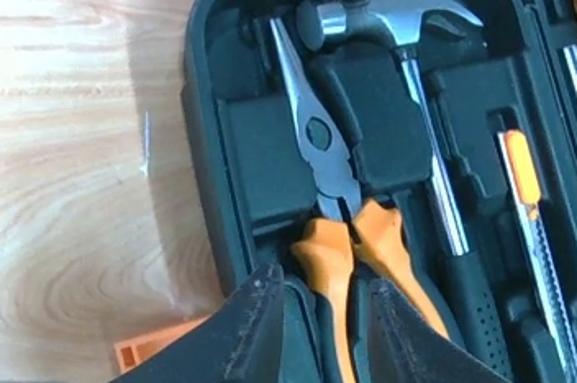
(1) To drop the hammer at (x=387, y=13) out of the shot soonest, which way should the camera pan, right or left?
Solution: left
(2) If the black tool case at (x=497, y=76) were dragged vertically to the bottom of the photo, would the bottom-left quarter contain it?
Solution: no
